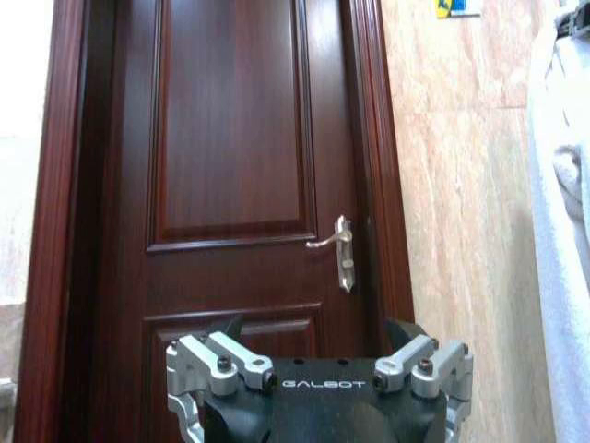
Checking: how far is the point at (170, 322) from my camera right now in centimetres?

75.4

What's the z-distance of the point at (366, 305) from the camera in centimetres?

75.6

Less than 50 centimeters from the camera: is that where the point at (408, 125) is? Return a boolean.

False

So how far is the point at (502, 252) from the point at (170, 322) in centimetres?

80.6

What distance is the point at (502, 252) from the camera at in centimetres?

68.7

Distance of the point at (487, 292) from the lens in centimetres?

67.4

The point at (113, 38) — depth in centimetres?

87.1

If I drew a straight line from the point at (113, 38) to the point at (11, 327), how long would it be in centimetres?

61.9

